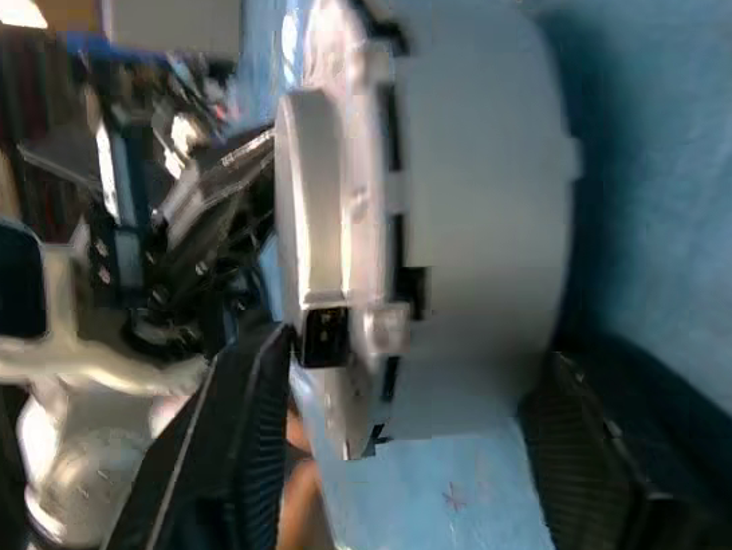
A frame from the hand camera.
What's the camera's distance to the spot at x=166, y=259, in centimeters? Leave out the unit.

14.6

Depth reading at the spot at x=378, y=227, in centimeters? Leave out the unit.

7.2

Check whether the distance from the camera to the spot at x=406, y=12 is below 6 cm. Reply YES or NO.

NO

What's the spatial distance between the spot at x=347, y=149 and the spot at x=646, y=374, in centimeters? Leave out the unit.

5.5

Which one is closer up, the spot at x=130, y=168 or the spot at x=638, y=98?

spot at x=638, y=98

Find the depth of the spot at x=347, y=149. Use centimeters. Leave out the unit.

8.2

What's the distance between the spot at x=638, y=98 and the spot at x=406, y=12, in centimeters? Leave out the unit.

3.5

How distant is the spot at x=130, y=168 from the spot at x=378, y=227, in centimeters? Leave out the unit.

13.2

